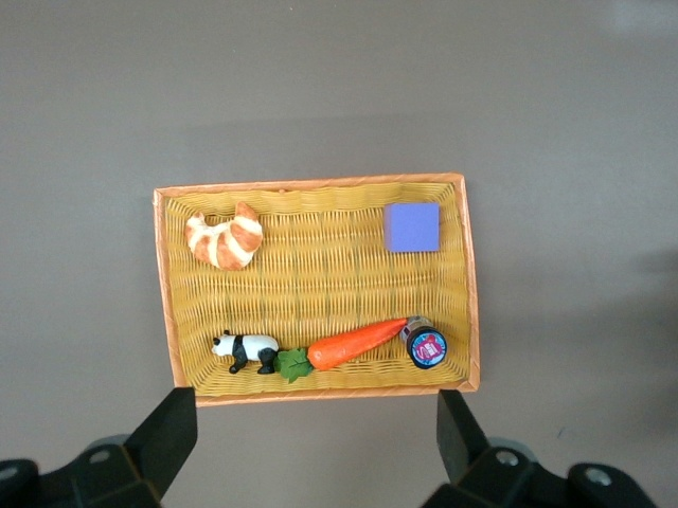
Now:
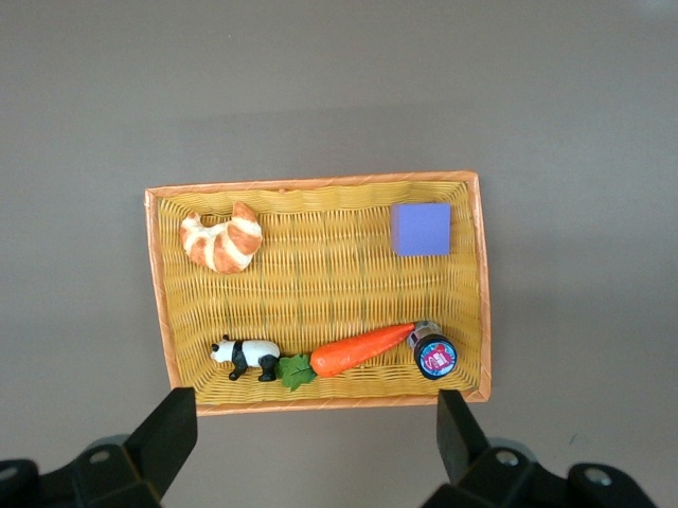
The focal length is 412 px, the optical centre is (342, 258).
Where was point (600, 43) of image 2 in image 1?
[574, 59]
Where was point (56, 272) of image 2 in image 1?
[65, 270]
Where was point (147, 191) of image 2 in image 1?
[156, 190]
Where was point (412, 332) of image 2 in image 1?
[405, 326]
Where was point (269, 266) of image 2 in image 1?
[269, 264]
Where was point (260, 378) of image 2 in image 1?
[259, 371]
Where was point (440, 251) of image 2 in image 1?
[429, 247]
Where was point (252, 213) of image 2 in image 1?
[254, 213]
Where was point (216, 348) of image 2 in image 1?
[217, 342]
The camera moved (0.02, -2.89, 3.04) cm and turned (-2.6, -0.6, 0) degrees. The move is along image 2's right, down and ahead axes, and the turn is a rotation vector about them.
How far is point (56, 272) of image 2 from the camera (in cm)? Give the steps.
In image 1: (65, 270)
Lens distortion: small
With the camera's turn undone = (65, 270) rotated by (2.6, 0.6, 0) degrees = (71, 251)
Shift in y = 251 - 272 = -21 px
Pixels from centre = 251 - 258 = -7 px
Depth = (focal length * move down - pixels from centre * move ahead) / shift = (412 * (-2.89) - (-7) * 3.04) / (-21) = (-1190.68 - (-21.28)) / (-21) = -1169.4 / (-21) = 55.7 cm
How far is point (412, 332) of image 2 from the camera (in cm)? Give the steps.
In image 1: (405, 326)
Lens distortion: small
With the camera's turn undone = (405, 326) rotated by (2.6, 0.6, 0) degrees = (409, 307)
Shift in y = 307 - 332 = -25 px
Pixels from centre = 307 - 258 = 49 px
Depth = (focal length * move down - pixels from centre * move ahead) / shift = (412 * (-2.89) - 49 * 3.04) / (-25) = (-1190.68 - 148.96) / (-25) = -1339.64 / (-25) = 53.6 cm
